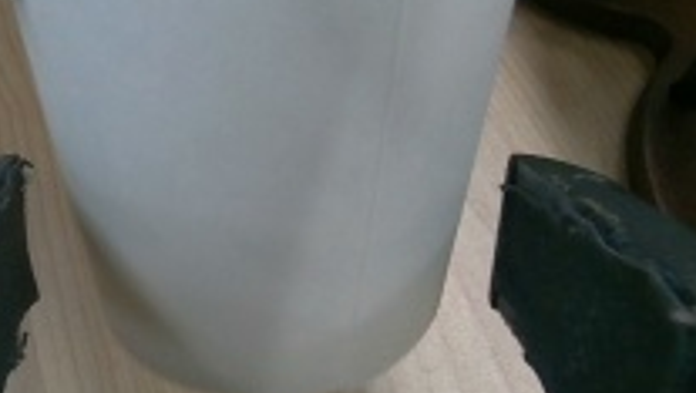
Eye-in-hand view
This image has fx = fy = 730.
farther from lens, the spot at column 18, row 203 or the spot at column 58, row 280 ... the spot at column 58, row 280
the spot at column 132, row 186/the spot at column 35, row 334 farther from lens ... the spot at column 35, row 334
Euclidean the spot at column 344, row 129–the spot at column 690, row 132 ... 13.1 centimetres
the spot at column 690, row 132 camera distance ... 19.0 centimetres
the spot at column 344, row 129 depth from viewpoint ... 8.6 centimetres
